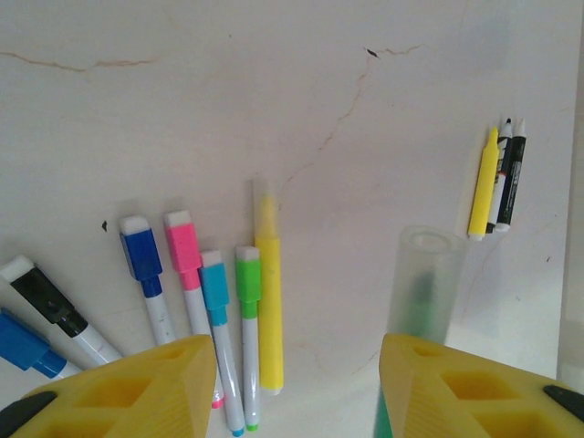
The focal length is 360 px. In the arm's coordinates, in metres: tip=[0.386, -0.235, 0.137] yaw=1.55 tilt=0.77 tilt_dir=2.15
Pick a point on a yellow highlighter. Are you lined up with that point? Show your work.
Yellow highlighter: at (268, 301)
Spot straight below the gripper: (162, 283)
Offset right in the picture ~ 0.062 m
Offset up in the picture ~ -0.020 m
Picture right, in the arm's axes = (cos(yaw), sin(yaw)) = (cos(1.55), sin(1.55)) = (0.021, 1.000)
Picture up, in the arm's axes = (-sin(yaw), cos(yaw)) = (-1.000, 0.021)
Move = offset right * picture right + offset up * picture up = 0.062 * (0.021, 1.000) + (-0.020) * (-1.000, 0.021) = (0.021, 0.062) m
Goal = tip + move = (0.386, -0.235) + (0.021, 0.062) = (0.407, -0.173) m
Distance to move = sqrt(0.021**2 + 0.062**2) = 0.065 m
Lined up (within 0.02 m)? 0.065 >= 0.02, so no
